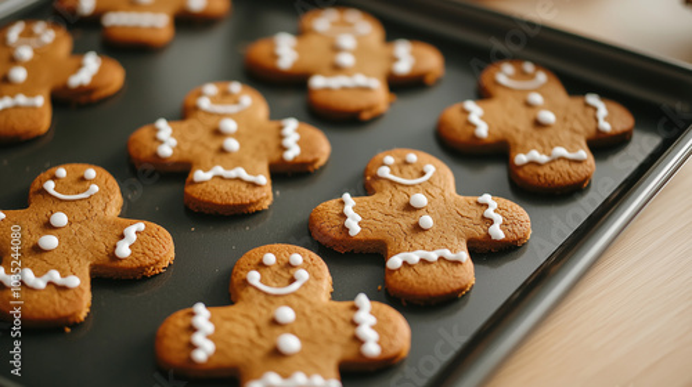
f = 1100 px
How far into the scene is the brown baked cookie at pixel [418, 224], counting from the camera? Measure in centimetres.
39.1
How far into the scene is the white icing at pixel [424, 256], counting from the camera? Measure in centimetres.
38.0
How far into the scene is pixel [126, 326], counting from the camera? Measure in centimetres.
36.8
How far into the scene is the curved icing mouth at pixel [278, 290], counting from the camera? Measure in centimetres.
36.7
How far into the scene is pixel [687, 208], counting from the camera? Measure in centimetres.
41.2
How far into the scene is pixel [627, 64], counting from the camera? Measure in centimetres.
44.9
